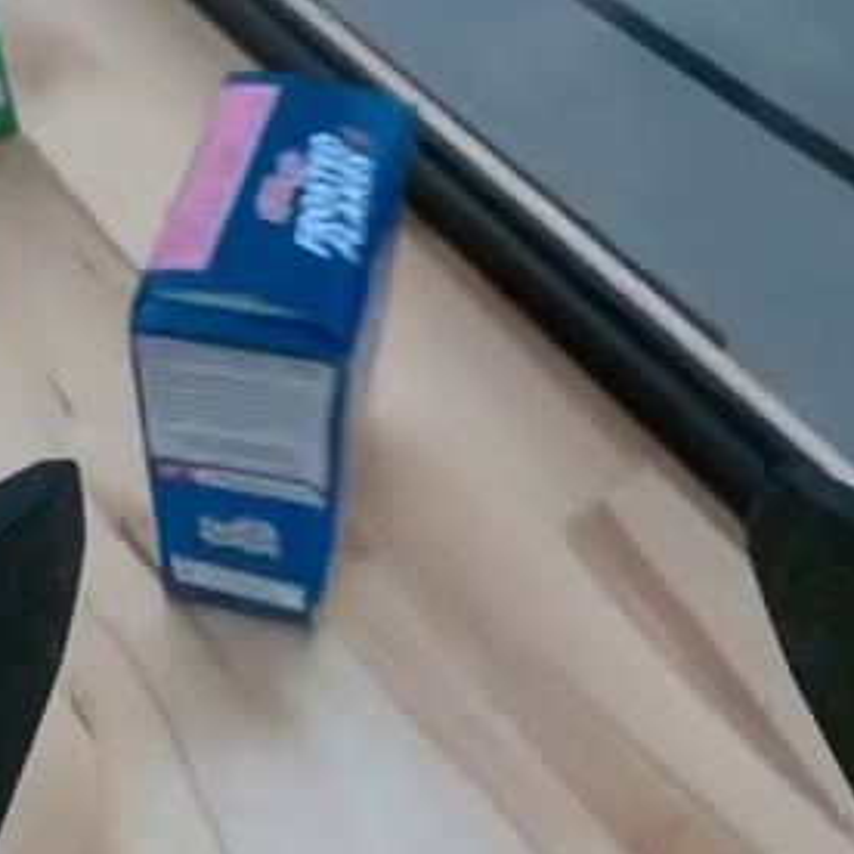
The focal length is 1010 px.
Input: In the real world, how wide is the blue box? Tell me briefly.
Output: About 43 mm, judging by the image.
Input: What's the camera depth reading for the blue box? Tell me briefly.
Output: 177 mm from the camera.
